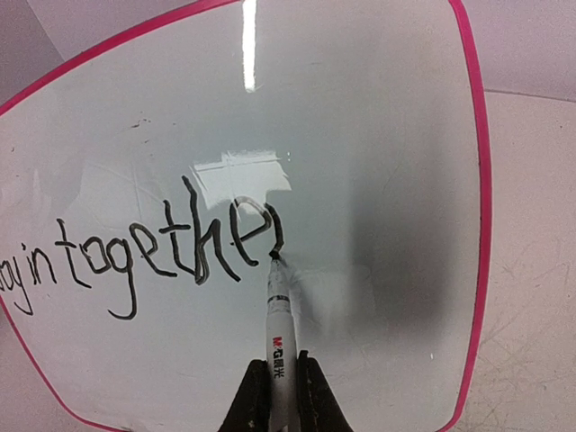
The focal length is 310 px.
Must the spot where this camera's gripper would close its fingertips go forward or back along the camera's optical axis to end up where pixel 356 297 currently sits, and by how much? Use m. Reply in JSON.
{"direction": "forward", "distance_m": 0.046}

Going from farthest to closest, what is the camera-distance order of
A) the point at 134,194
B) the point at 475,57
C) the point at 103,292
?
the point at 103,292 > the point at 134,194 > the point at 475,57

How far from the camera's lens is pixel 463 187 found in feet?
0.39

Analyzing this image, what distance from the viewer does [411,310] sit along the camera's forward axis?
13.8 centimetres

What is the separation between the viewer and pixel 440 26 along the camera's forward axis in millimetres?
99

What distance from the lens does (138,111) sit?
0.413ft

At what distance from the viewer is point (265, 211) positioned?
13.3 centimetres

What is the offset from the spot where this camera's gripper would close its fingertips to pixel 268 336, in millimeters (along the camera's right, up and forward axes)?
(-7, 12, 4)

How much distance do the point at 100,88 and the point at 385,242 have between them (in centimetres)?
15.3

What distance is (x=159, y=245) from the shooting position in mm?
145

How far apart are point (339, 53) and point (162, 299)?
14.7cm

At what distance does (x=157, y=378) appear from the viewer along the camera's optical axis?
17.6cm

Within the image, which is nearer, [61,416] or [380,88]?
[380,88]

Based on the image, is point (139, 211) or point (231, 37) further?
point (139, 211)

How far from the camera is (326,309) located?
14.3 centimetres

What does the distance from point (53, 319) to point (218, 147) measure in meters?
0.18

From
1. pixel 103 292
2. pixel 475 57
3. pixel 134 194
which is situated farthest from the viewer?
pixel 103 292

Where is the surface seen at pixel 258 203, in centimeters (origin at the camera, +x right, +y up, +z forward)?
(-1.0, 0.6, 13.3)

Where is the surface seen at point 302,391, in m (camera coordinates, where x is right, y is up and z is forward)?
(0.005, -0.045, 0.072)

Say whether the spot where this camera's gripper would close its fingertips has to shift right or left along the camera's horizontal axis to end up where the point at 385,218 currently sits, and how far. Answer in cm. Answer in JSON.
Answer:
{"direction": "right", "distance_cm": 4.2}

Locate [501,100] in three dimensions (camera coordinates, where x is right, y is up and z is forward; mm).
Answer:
(334, 179, 366)

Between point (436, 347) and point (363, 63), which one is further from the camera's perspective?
point (436, 347)

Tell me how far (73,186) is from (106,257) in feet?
0.14

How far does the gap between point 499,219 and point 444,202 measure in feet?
0.70

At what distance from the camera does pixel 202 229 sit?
0.459ft

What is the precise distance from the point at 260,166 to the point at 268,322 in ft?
0.20

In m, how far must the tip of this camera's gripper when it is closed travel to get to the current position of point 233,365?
0.08
